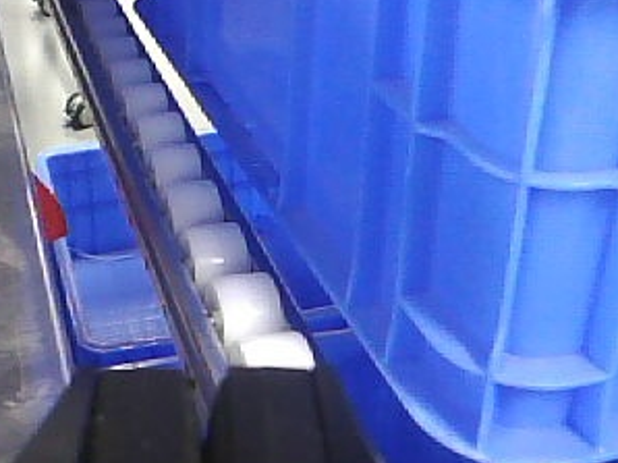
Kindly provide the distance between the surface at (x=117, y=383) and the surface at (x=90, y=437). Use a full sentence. The direct distance between the surface at (x=117, y=383) and the surface at (x=90, y=437) works out to 10 mm.
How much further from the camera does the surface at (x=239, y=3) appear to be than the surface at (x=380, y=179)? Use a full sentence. Along the depth axis, the surface at (x=239, y=3) lies beyond the surface at (x=380, y=179) by 117 mm.
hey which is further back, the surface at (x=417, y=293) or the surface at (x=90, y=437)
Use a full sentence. Of the surface at (x=417, y=293) and the surface at (x=90, y=437), the more distant from the viewpoint is the surface at (x=417, y=293).
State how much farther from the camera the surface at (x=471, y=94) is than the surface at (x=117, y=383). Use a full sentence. Seen from the camera, the surface at (x=471, y=94) lies further off than the surface at (x=117, y=383) by about 152 mm.
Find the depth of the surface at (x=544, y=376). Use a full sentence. The surface at (x=544, y=376) lies at roughly 271 mm from the camera.
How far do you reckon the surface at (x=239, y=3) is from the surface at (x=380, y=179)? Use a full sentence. The direct distance between the surface at (x=239, y=3) and the surface at (x=380, y=179) works out to 150 mm.
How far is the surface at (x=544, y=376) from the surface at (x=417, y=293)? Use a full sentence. The distance of the surface at (x=544, y=376) from the surface at (x=417, y=293) is about 42 mm.
